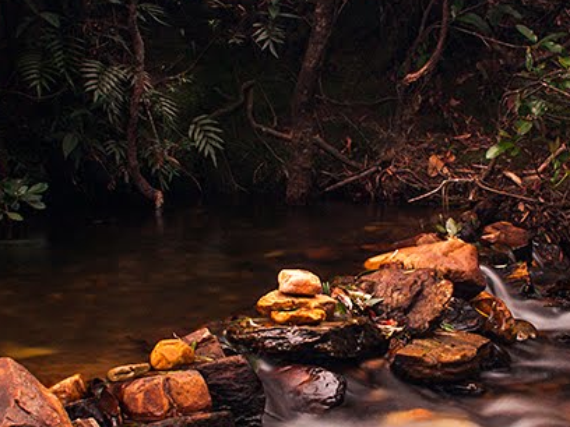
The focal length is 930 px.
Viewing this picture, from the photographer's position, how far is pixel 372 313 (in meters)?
4.74

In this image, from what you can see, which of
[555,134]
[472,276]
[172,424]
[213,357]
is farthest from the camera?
[555,134]

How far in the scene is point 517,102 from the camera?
19.8ft

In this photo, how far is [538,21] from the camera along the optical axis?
24.4 ft

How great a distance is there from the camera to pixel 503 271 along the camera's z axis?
225 inches

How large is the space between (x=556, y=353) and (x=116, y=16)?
4.15 m

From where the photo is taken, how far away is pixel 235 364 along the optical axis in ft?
12.9

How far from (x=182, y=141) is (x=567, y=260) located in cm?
313

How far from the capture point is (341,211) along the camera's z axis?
7.19 metres

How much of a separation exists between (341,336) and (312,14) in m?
3.79

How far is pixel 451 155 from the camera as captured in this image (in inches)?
288

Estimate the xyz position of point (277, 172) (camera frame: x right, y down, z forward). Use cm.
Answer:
(-6, -34, 778)

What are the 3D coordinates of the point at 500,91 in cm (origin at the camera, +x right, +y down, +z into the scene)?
(176, -99, 758)

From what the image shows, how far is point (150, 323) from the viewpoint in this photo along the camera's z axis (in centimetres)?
484

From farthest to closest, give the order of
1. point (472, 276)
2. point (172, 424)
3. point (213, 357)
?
point (472, 276) → point (213, 357) → point (172, 424)

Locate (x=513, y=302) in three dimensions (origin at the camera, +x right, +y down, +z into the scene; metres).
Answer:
(1.31, 0.51, 5.27)

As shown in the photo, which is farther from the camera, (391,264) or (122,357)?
(391,264)

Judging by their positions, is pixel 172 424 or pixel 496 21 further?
pixel 496 21

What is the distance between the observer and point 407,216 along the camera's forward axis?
22.8 ft

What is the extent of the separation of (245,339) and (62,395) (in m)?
1.00

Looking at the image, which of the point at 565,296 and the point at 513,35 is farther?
the point at 513,35

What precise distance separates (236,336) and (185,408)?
815 millimetres

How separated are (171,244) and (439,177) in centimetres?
218
